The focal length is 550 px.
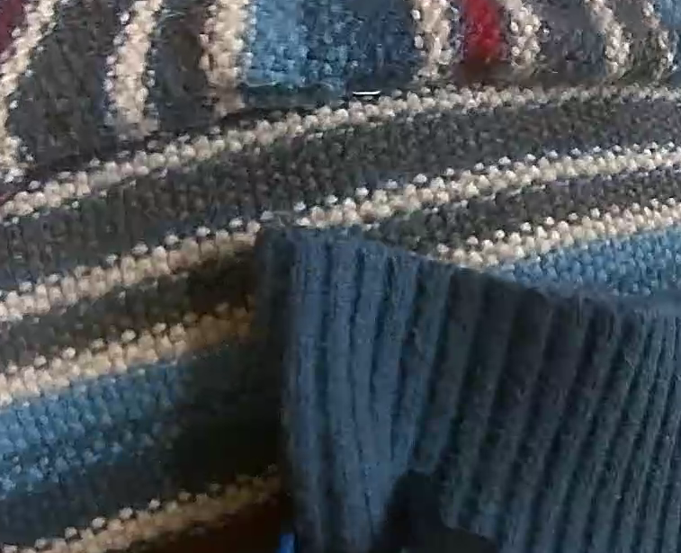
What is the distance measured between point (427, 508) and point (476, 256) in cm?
5.7

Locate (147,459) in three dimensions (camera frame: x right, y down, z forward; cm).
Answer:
(-4.1, 3.7, 10.6)

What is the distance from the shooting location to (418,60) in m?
0.118

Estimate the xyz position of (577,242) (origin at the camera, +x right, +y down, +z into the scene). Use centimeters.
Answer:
(5.9, -1.0, 13.0)

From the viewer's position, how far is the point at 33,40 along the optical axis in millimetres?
102

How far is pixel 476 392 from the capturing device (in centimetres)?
11.6

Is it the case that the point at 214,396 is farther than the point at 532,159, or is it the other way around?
the point at 532,159

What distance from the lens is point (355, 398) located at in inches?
4.26

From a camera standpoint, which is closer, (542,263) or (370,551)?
(370,551)

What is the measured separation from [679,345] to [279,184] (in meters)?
0.107

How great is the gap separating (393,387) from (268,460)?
3.1 centimetres

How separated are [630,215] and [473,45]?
62 mm

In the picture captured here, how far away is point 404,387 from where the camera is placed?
11.4 centimetres

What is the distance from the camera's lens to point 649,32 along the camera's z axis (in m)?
0.129

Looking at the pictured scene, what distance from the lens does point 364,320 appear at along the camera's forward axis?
11.3 cm

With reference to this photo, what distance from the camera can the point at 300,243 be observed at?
4.39 inches

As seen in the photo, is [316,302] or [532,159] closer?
[316,302]

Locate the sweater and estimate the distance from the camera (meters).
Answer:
(353, 40), 0.115 meters
